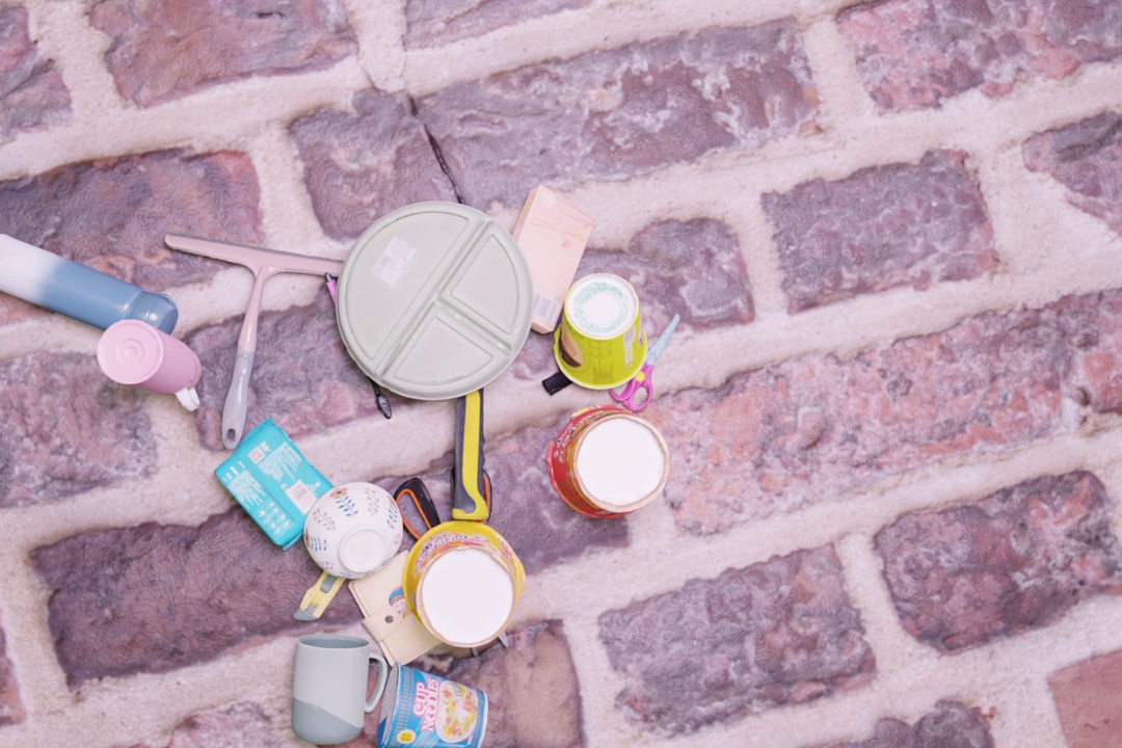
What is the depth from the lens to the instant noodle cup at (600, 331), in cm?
108.9
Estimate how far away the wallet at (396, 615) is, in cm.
111.8
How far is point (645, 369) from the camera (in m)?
1.15
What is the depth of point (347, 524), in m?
1.04
